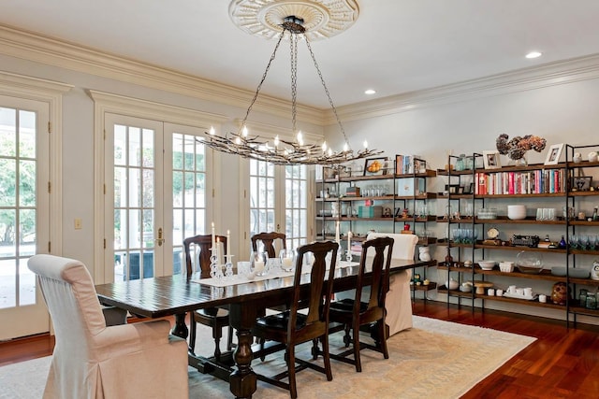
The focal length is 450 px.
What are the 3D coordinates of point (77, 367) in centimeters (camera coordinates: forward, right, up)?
(234, -117, -88)

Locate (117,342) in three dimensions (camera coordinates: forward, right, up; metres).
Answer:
(2.31, -0.94, -0.74)

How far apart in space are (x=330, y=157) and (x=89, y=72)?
270 cm

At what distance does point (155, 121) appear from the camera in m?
5.11

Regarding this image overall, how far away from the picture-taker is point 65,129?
14.5 feet

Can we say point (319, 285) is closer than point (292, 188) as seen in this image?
Yes

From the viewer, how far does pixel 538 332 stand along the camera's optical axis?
14.4ft

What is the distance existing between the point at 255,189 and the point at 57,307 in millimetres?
3966

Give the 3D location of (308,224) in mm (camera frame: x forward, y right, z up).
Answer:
(7055, 141, -400)

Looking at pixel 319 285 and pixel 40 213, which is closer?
pixel 319 285

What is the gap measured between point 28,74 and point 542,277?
5488 mm

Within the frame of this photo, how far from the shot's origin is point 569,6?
3480 mm

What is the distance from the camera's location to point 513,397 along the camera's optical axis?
2889mm

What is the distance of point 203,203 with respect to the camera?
557cm

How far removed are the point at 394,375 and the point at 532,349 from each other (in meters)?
1.46

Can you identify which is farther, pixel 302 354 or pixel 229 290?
pixel 302 354

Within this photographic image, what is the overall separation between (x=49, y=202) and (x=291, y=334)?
2853mm

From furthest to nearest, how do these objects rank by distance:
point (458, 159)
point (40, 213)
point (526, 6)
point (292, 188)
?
point (292, 188) > point (458, 159) > point (40, 213) > point (526, 6)

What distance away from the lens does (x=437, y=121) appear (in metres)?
5.92

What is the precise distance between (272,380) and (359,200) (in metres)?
3.98

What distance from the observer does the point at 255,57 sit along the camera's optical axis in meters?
4.69

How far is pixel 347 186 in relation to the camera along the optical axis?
6.99 m

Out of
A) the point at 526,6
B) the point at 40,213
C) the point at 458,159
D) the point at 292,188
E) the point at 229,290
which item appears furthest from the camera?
the point at 292,188
